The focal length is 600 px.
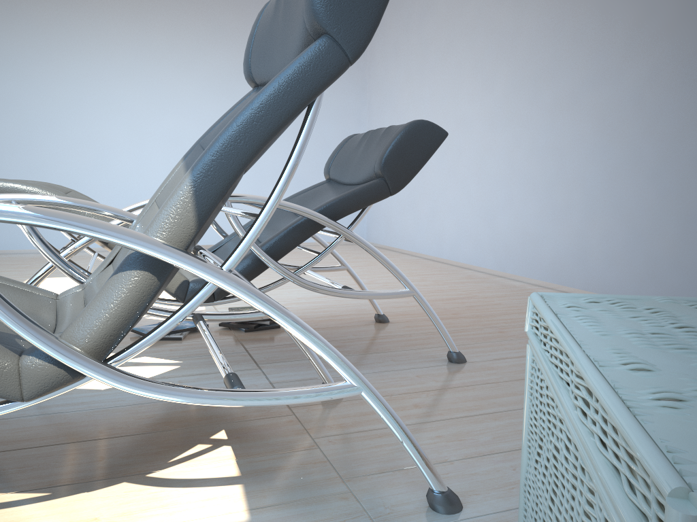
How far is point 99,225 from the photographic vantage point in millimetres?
1002

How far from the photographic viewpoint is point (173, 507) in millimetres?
1309

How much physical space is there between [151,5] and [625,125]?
197 inches

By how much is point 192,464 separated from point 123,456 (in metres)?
0.19

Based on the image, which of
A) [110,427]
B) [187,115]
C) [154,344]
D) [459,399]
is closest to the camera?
[110,427]

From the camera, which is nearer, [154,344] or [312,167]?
[154,344]

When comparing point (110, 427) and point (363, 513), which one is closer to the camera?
point (363, 513)

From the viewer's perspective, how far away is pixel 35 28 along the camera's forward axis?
5.99 m

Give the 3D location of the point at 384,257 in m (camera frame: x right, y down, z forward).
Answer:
(0.14, -0.01, 2.26)

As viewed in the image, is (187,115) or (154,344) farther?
(187,115)

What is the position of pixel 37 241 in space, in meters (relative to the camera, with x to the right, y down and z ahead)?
(-0.85, -0.05, 1.65)

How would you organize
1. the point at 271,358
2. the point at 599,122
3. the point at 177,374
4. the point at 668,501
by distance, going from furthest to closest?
the point at 599,122 → the point at 271,358 → the point at 177,374 → the point at 668,501

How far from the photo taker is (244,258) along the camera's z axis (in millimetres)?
2142

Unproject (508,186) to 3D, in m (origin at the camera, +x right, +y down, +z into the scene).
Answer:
(1.23, -0.57, 4.64)

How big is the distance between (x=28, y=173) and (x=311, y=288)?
5.12 m

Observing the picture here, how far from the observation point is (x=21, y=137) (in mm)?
6057

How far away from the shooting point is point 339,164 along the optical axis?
9.06 feet

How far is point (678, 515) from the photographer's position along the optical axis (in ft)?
1.16

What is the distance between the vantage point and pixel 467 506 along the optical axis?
132 centimetres

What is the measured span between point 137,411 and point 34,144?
17.1 feet

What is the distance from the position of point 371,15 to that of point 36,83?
5984mm

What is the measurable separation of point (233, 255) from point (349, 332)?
181cm

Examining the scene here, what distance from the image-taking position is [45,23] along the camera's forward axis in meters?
6.02
